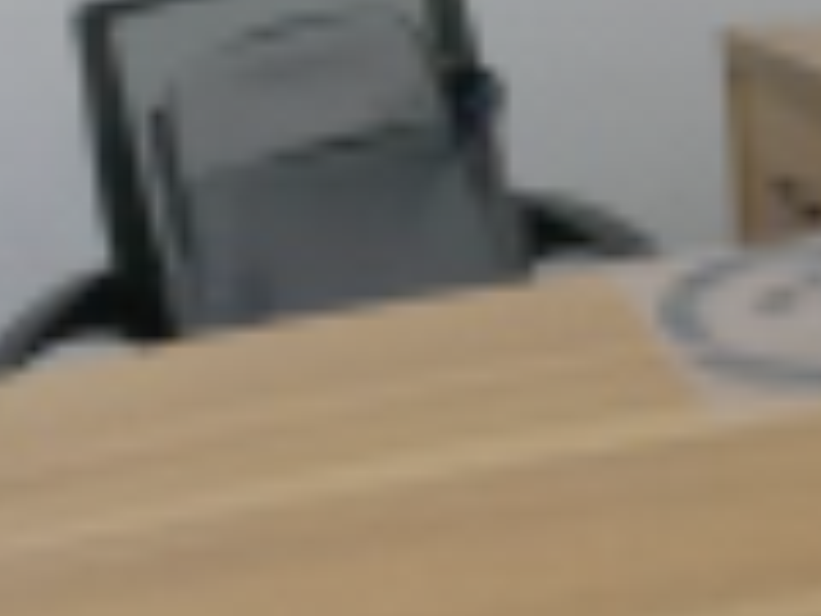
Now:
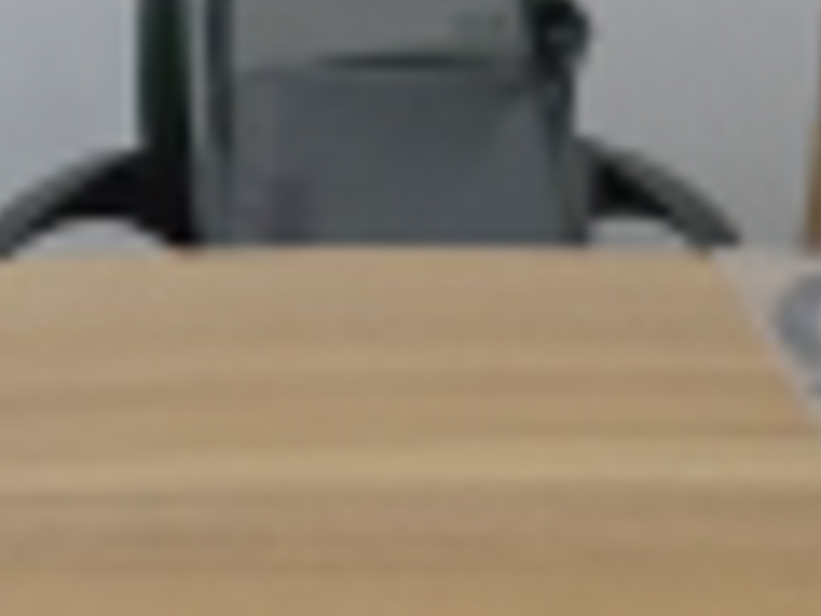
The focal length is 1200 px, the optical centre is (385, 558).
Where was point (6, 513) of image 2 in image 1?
[53, 560]
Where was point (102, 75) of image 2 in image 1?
[64, 204]
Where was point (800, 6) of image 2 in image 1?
[696, 30]
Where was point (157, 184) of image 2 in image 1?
[132, 295]
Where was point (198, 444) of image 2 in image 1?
[196, 487]
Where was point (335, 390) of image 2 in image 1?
[300, 429]
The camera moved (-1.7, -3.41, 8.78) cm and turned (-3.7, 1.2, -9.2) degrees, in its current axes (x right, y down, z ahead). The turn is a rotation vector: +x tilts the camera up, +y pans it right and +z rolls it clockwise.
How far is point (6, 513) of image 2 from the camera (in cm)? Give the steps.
Same point in image 1: (53, 560)
Lens distortion: too large to triangulate
Depth ≈ 34.1 cm
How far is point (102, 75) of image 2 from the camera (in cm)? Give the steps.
Same point in image 1: (64, 204)
Lens distortion: too large to triangulate
Depth ≈ 149.6 cm
